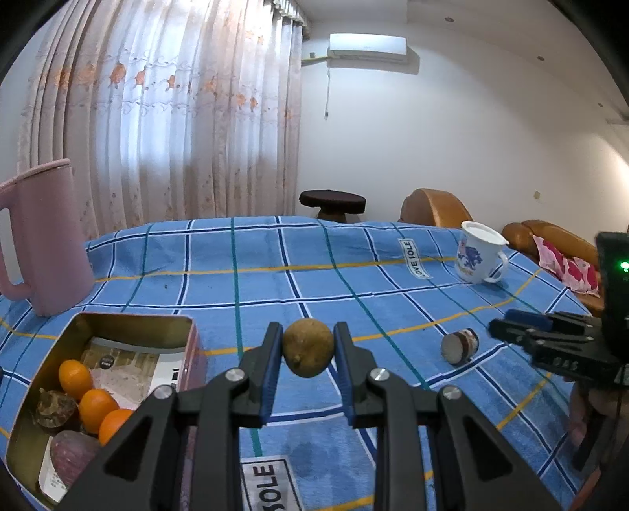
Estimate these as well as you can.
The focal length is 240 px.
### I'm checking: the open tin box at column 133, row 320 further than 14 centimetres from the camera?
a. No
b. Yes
b

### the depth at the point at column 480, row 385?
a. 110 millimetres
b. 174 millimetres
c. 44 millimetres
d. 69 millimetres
b

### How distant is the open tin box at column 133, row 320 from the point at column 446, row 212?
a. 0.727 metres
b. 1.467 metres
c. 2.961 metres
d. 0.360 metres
b

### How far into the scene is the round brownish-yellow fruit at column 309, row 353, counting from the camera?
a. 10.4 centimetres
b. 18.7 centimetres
a

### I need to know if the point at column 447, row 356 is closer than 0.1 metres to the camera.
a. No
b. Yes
a

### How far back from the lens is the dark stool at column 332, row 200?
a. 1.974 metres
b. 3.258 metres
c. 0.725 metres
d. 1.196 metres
a

